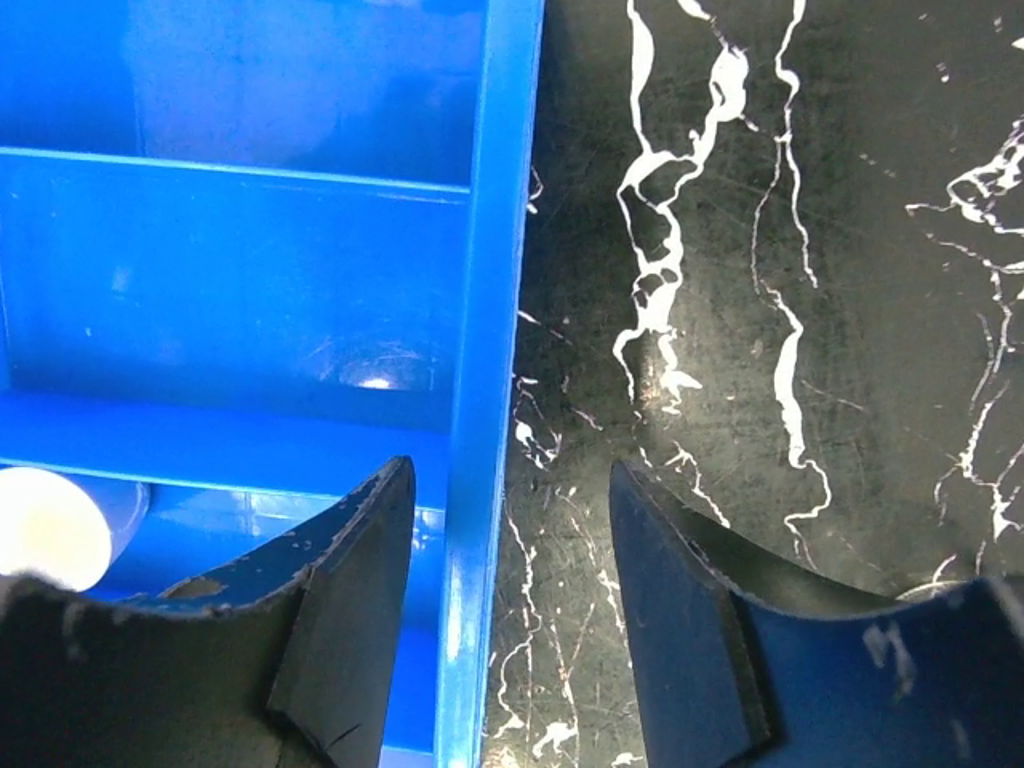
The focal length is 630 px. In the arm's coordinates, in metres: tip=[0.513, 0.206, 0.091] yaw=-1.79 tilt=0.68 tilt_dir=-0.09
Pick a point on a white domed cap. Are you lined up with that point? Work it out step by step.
White domed cap: at (55, 532)
Spot straight below the gripper: (510, 472)
Error right in the image ≈ -0.154 m
Error up in the image ≈ -0.034 m
Image right, in the arm's axes = (cos(yaw), sin(yaw)) = (cos(-1.79), sin(-1.79)) = (-0.217, -0.976)
Image up, in the arm's axes = (-sin(yaw), cos(yaw)) = (0.976, -0.217)
Move = error right × image right + error up × image up = -0.154 × (-0.217, -0.976) + (-0.034) × (0.976, -0.217) = (0.000, 0.158) m
Target = tip + move = (0.513, 0.206) + (0.000, 0.158) = (0.513, 0.364) m
Length of the move = √(0.000² + 0.158²) = 0.158 m
Lined up (within 0.02 m)? 0.158 ≥ 0.02, so no
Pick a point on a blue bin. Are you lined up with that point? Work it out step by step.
Blue bin: at (264, 196)
Spot straight below the gripper: (510, 472)
Error right in the image ≈ -0.090 m
Error up in the image ≈ 0.072 m
Image right, in the arm's axes = (cos(yaw), sin(yaw)) = (cos(-1.79), sin(-1.79)) = (-0.217, -0.976)
Image up, in the arm's axes = (-sin(yaw), cos(yaw)) = (0.976, -0.217)
Move = error right × image right + error up × image up = -0.090 × (-0.217, -0.976) + 0.072 × (0.976, -0.217) = (0.090, 0.072) m
Target = tip + move = (0.513, 0.206) + (0.090, 0.072) = (0.603, 0.278) m
Length of the move = √(0.090² + 0.072²) = 0.115 m
Lined up (within 0.02 m)? 0.115 ≥ 0.02, so no
